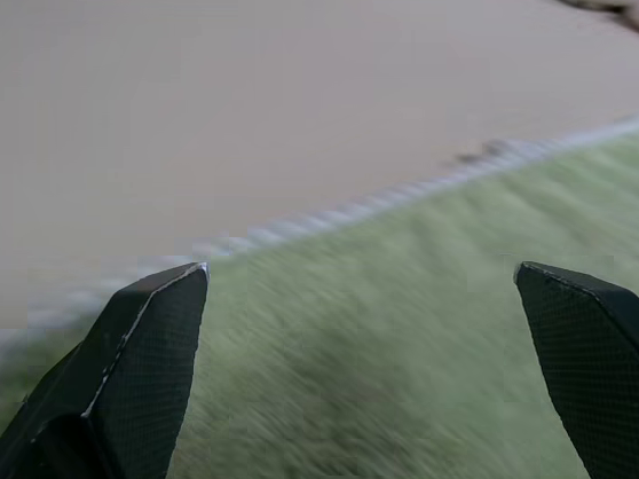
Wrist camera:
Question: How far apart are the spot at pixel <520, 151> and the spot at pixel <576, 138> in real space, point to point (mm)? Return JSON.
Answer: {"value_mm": 59}

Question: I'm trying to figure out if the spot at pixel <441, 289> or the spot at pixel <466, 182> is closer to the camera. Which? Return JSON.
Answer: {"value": "spot at pixel <441, 289>"}

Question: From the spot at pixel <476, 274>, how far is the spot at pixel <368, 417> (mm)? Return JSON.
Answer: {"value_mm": 76}

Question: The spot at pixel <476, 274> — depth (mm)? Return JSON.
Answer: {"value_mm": 171}

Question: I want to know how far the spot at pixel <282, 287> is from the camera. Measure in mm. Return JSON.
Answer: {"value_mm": 149}

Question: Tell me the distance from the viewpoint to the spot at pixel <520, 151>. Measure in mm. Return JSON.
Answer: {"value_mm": 250}

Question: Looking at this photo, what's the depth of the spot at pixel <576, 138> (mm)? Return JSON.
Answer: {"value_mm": 279}

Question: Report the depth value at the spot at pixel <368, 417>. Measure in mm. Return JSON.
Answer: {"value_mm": 122}

